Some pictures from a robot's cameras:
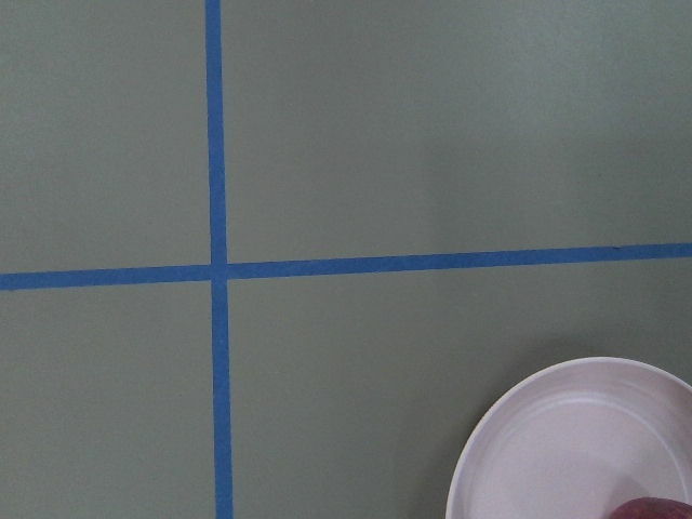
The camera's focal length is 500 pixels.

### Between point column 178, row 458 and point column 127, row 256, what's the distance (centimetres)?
12.9

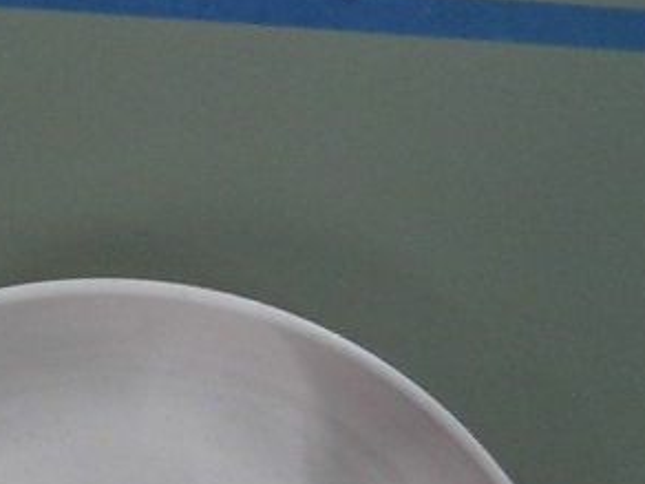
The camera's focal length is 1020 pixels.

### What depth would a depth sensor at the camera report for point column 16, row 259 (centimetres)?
22.2

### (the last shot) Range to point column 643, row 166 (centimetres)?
24.8

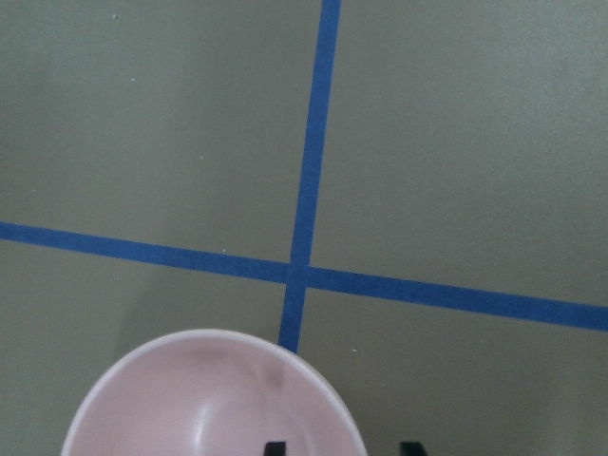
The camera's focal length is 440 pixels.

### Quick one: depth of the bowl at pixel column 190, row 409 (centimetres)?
20.1

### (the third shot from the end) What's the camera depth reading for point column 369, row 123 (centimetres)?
34.4

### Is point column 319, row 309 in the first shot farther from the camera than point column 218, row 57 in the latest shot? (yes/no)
yes

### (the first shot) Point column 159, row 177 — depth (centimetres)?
32.6

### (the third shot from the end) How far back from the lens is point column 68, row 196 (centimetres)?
32.0

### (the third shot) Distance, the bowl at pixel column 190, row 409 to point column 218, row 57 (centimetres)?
18.0

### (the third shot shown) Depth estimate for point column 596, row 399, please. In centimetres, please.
18.0

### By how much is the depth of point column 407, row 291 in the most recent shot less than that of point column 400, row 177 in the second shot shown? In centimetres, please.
3.7

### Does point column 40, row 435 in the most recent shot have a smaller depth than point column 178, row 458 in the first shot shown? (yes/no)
yes

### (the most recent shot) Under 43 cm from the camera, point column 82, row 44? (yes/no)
yes

